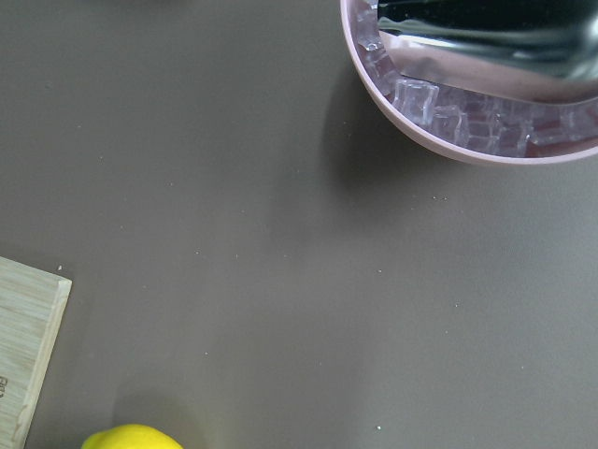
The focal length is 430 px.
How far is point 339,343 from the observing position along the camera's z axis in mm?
325

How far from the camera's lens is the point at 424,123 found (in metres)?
0.274

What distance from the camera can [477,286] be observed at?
317 millimetres

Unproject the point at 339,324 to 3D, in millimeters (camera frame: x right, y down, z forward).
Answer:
(30, 76, 327)

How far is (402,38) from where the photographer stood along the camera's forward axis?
0.255m

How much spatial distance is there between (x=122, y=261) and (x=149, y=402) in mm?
114

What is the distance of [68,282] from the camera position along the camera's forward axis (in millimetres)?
351

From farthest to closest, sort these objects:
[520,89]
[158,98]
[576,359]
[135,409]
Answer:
1. [158,98]
2. [135,409]
3. [576,359]
4. [520,89]

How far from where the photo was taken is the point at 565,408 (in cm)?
30.1

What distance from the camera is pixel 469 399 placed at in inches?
12.20

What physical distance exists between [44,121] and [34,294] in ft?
0.491

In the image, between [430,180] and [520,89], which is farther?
[430,180]

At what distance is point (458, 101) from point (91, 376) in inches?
13.48

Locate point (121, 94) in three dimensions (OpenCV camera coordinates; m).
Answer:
(-0.152, -0.110, 0.369)

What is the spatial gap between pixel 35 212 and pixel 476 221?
36.1 centimetres

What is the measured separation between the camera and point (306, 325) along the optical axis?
33.0cm

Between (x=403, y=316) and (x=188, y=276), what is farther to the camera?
(x=188, y=276)

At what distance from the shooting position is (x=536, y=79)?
24.0 centimetres

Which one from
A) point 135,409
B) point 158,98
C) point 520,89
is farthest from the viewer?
point 158,98

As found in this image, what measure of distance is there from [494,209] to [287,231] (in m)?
0.157

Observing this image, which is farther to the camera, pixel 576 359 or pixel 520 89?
pixel 576 359

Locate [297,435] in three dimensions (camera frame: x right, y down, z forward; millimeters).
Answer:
(-2, 158, 322)

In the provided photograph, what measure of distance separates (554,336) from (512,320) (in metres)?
0.030
